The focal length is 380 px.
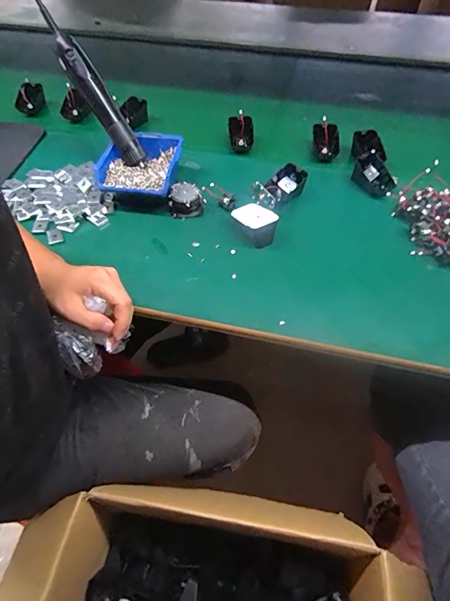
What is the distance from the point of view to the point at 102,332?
0.429 metres

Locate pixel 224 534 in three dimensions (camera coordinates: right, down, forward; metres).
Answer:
(-0.001, 0.366, 0.592)

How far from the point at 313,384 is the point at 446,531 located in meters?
0.680

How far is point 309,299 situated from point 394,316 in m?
0.109

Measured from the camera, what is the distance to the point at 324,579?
1.739 ft

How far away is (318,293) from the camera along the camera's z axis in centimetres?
50.6

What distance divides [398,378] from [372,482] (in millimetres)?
289

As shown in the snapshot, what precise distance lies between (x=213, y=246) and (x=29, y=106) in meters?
0.549

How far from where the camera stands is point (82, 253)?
1.798 feet

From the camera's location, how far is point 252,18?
4.091 ft

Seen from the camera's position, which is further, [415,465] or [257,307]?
[415,465]

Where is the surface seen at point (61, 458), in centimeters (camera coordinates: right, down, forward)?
(-22.4, 21.6, 51.6)

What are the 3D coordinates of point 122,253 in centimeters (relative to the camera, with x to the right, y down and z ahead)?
(-14.8, -6.8, 54.7)

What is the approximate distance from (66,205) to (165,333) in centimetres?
77.8

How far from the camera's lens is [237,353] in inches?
49.19

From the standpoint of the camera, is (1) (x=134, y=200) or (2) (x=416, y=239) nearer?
(2) (x=416, y=239)

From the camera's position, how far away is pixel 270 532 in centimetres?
58.7

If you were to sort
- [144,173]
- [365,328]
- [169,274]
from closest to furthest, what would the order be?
[365,328] → [169,274] → [144,173]

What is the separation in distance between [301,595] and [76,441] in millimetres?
379

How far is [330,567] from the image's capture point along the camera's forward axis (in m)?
0.538

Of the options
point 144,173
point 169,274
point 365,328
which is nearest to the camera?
point 365,328

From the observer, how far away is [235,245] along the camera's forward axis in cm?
54.5

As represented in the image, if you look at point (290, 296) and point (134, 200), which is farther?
point (134, 200)
